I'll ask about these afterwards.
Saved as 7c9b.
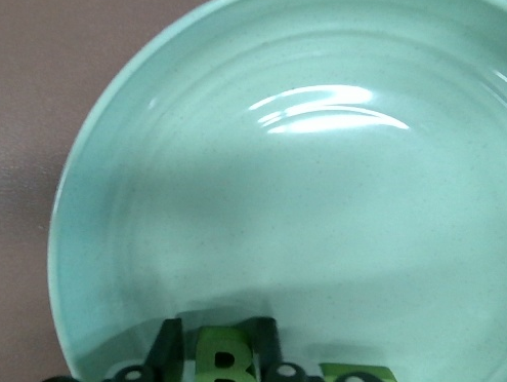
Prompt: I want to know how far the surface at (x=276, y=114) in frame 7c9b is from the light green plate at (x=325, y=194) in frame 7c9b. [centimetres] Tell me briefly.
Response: Estimated: 3.4cm.

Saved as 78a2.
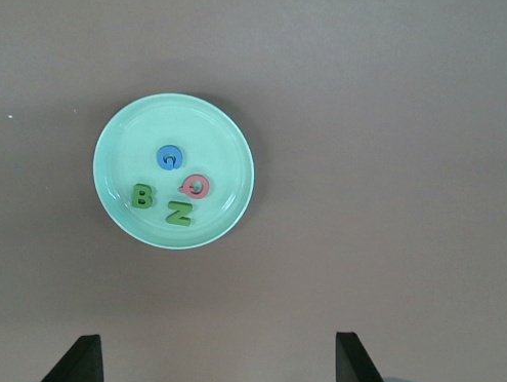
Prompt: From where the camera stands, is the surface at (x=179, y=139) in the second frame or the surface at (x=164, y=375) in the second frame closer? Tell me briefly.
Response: That would be the surface at (x=179, y=139) in the second frame.

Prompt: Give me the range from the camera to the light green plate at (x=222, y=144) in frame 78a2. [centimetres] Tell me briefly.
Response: The depth is 50.0cm.

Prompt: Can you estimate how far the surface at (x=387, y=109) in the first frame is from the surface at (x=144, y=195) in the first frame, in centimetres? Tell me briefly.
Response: Somewhere around 9.4cm.

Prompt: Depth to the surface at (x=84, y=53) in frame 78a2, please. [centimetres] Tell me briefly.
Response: That's 46.8cm.

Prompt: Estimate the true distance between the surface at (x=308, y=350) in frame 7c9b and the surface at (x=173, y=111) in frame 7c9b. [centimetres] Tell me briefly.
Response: Roughly 10.6cm in a straight line.

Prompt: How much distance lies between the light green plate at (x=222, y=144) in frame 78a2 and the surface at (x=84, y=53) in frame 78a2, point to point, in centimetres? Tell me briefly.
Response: It's about 19.7cm.

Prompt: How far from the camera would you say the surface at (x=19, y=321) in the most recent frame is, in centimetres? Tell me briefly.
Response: Close to 57.2cm.

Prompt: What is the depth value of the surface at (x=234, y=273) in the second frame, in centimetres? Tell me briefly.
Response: The surface at (x=234, y=273) in the second frame sits about 55.9cm away.

